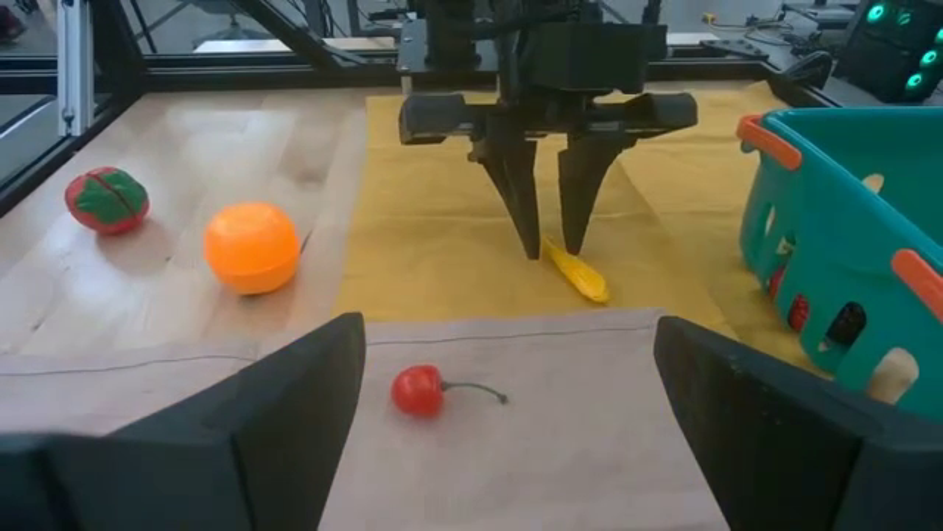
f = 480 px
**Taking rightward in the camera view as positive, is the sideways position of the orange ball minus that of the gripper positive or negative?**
Negative

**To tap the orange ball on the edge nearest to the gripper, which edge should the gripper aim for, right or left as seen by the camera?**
Right

